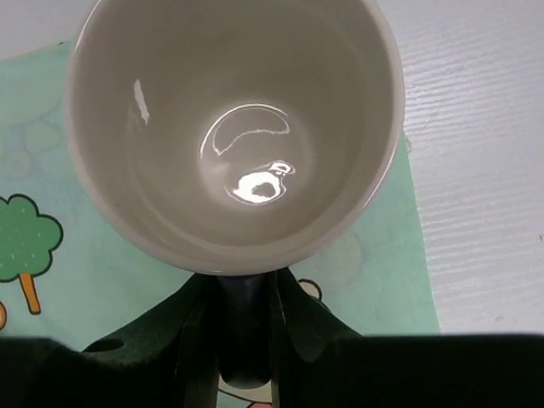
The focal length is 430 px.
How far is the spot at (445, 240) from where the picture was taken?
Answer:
202 millimeters from the camera.
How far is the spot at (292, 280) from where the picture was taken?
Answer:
116 millimeters from the camera.
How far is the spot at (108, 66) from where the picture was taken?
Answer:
113 millimeters from the camera.
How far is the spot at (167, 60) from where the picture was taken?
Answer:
125 millimeters from the camera.
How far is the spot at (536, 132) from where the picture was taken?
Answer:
199 millimeters from the camera.
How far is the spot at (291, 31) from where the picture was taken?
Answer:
122 millimeters from the camera.
